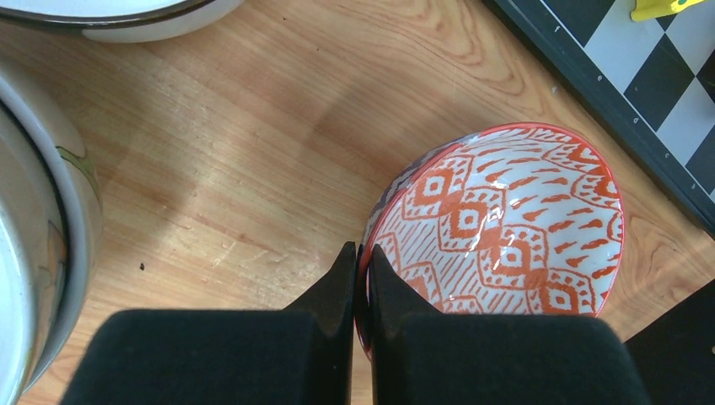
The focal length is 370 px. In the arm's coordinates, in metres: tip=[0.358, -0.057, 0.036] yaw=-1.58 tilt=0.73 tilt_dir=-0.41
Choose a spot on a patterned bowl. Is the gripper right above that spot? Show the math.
Patterned bowl: at (495, 225)
Where the gripper would land: (343, 233)
Gap right in the picture ≈ 0.073 m
Gap up in the picture ≈ 0.004 m
Picture right, in the arm's axes = (cos(yaw), sin(yaw)) = (cos(-1.58), sin(-1.58)) = (-0.009, -1.000)
Picture up, in the arm's axes = (-sin(yaw), cos(yaw)) = (1.000, -0.009)
Move = gap right * picture right + gap up * picture up = 0.073 * (-0.009, -1.000) + 0.004 * (1.000, -0.009) = (0.003, -0.073) m
Target = tip + move = (0.358, -0.057) + (0.003, -0.073) = (0.361, -0.130) m
Distance to move = sqrt(0.003^2 + (-0.073)^2) = 0.073 m
Lined up (within 0.02 m)? 0.073 >= 0.02, so no
